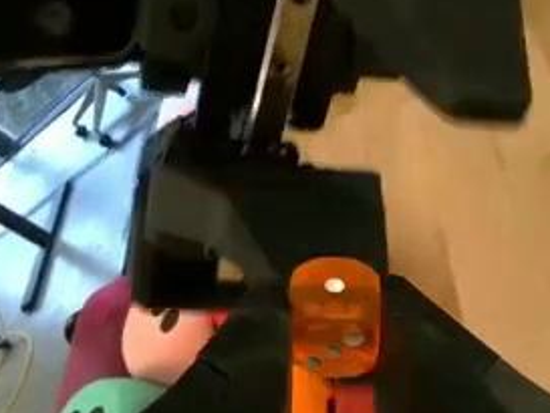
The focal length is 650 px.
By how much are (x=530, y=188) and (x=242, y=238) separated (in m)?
0.279

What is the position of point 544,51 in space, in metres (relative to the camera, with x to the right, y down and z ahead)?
(0.180, -0.104, 0.438)

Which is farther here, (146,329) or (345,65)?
(146,329)

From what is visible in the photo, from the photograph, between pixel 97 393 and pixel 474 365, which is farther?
pixel 97 393

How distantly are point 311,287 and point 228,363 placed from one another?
0.090 ft

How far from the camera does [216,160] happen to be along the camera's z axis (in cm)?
16.8

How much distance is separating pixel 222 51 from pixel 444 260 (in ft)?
0.889

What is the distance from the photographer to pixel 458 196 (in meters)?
0.418

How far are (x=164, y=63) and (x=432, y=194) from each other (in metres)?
0.304

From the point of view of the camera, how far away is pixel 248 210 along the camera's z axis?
155 mm

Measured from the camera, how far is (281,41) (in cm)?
15.8

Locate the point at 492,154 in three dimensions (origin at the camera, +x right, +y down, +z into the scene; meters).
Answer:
(0.138, -0.034, 0.419)

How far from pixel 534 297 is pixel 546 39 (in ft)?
0.631

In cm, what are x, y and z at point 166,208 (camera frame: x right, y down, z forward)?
(-2.8, 0.0, 16.8)

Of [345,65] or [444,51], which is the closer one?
[444,51]

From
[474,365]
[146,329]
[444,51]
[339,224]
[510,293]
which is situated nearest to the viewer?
[474,365]

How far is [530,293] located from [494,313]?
0.071 ft

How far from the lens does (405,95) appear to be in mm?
509

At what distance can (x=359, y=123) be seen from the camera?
52.8 cm

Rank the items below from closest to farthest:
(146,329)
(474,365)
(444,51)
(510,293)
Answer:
(474,365) → (444,51) → (510,293) → (146,329)

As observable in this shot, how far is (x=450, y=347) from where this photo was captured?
8.0 cm

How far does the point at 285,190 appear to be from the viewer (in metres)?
0.158

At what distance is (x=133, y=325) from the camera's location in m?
0.426
